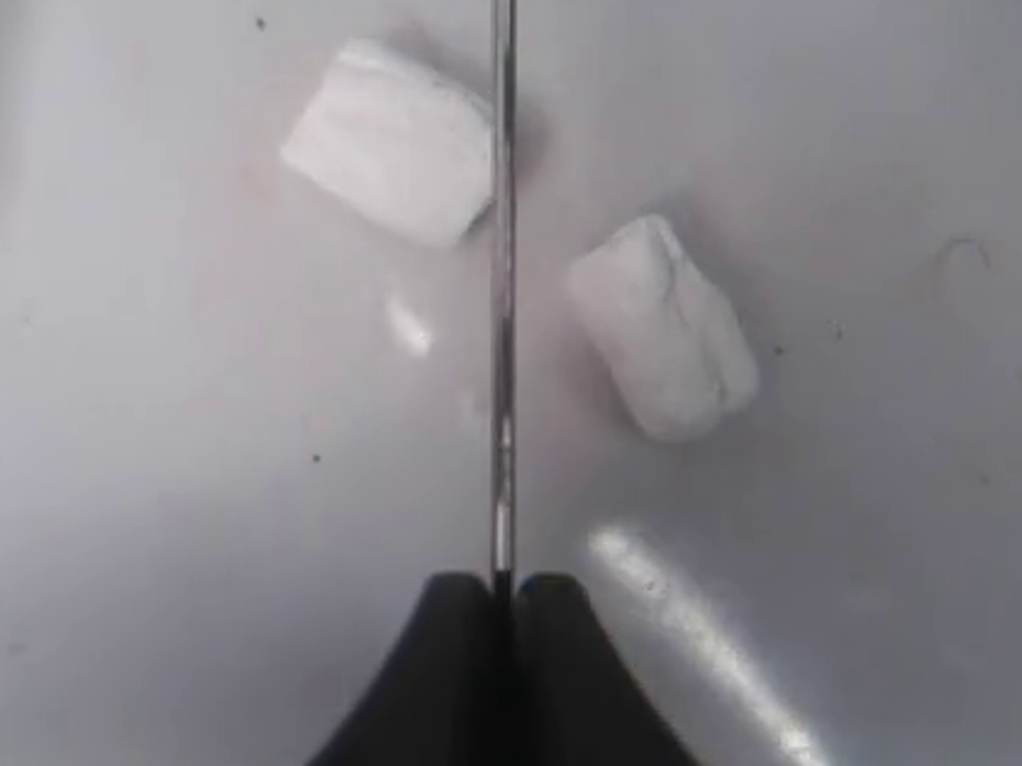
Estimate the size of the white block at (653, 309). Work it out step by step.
Real size ≈ 2.9 cm
Edge pixels: (614, 237), (716, 424)
Apparent size = √((716 - 614)² + (424 - 237)²) = 213 px
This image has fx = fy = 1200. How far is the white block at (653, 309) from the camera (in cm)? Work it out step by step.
Depth = focal length × real size / apparent size = 1200 × 2.9 / 213 = 16.3 cm
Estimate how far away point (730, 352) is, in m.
0.169
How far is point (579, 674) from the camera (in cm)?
9.4
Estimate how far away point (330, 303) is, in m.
0.153
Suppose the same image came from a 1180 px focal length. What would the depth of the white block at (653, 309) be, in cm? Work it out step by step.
Depth = focal length × real size / apparent size = 1180 × 2.9 / 213 = 16.1 cm
